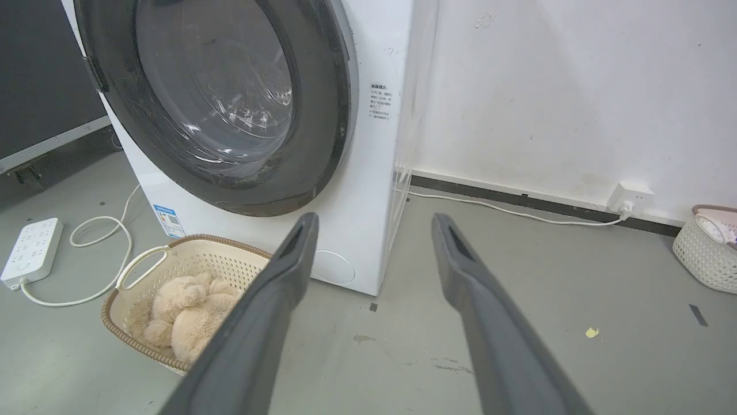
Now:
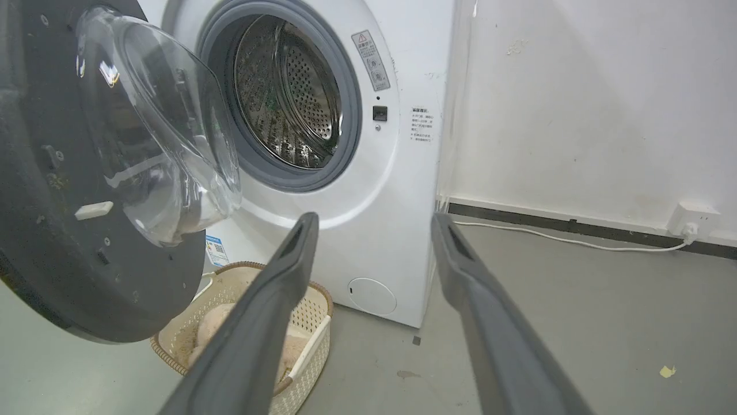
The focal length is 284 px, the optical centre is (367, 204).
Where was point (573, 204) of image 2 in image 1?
[526, 180]
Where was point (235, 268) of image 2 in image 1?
[191, 241]
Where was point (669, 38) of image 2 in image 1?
[628, 23]
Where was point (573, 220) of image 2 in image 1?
[525, 195]
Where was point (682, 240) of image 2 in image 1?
[618, 215]
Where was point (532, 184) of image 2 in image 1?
[490, 159]
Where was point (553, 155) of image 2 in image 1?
[512, 133]
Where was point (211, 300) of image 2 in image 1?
[166, 273]
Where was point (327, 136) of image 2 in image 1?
[287, 102]
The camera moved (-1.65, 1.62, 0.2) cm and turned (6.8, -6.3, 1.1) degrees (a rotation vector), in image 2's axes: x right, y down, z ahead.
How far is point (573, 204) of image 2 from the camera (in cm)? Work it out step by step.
Same point in image 1: (526, 180)
Lens distortion: small
With the camera's turn undone = (526, 180) rotated by (-6.8, 6.3, -1.1) degrees = (569, 210)
Disparity in y = 210 - 204 = 6 px, too small to triangulate
Estimated depth ≈ 88.2 cm
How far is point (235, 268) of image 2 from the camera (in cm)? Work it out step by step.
Same point in image 1: (191, 241)
Lens distortion: small
With the camera's turn undone = (191, 241) rotated by (-6.8, 6.3, -1.1) degrees = (229, 276)
Disparity in y = 276 - 268 = 8 px, too small to triangulate
Estimated depth ≈ 62.8 cm
